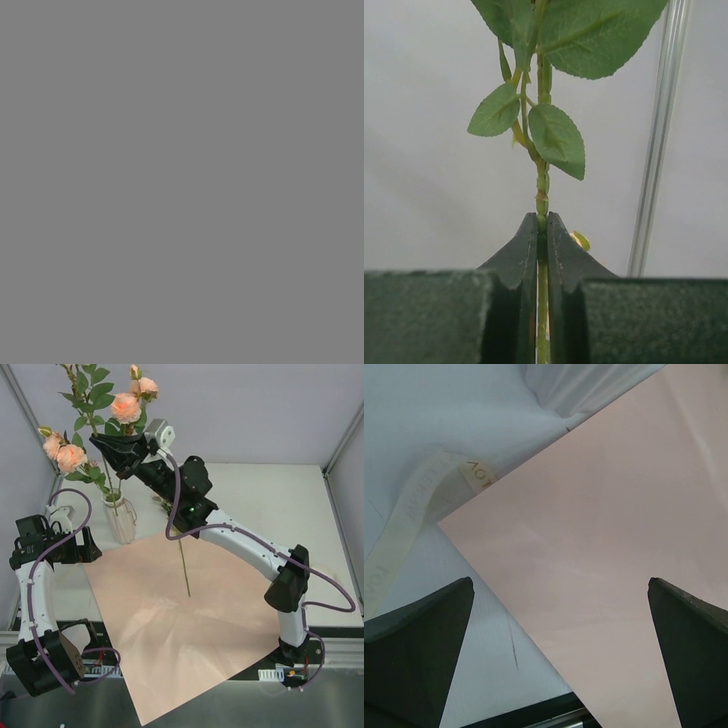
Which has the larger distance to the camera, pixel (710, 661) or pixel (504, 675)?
Pixel (504, 675).
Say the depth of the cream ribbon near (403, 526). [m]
0.259 metres.
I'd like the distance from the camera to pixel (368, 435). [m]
0.246 metres.
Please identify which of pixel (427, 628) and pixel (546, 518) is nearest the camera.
Pixel (427, 628).
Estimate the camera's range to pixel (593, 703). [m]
0.322 metres.
